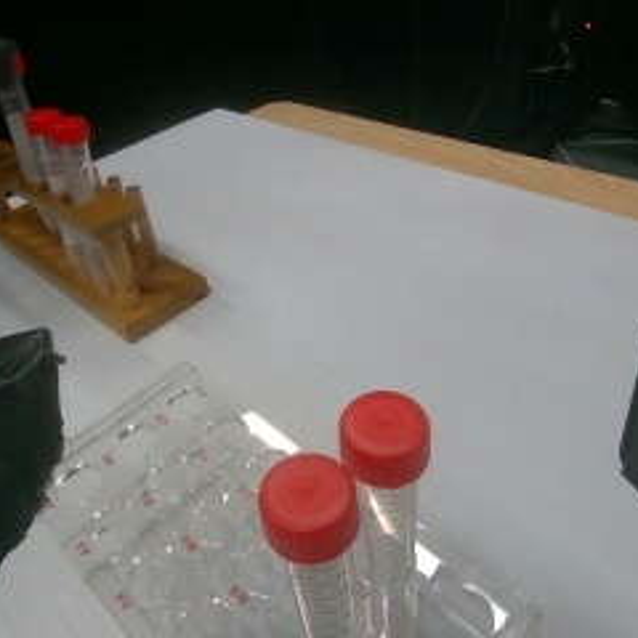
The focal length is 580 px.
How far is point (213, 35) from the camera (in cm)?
139.1
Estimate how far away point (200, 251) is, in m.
0.450
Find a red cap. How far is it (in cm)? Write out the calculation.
Pixel: (307, 495)
Edge pixels: (308, 455), (308, 562)
Size in the image = 562 - 455 = 107 px
Physical size ~ 2.1 cm
Distance from the camera = focal length * physical size / size in the image = 580 * 2.1 / 107 = 11.4 cm
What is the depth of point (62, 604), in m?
0.241
